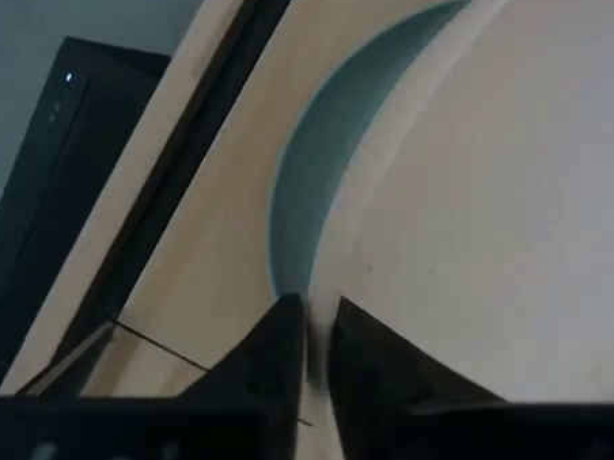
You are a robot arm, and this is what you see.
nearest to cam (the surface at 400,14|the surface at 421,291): The surface at 421,291
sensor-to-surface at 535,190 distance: 0.127 meters
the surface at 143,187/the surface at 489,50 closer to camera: The surface at 489,50
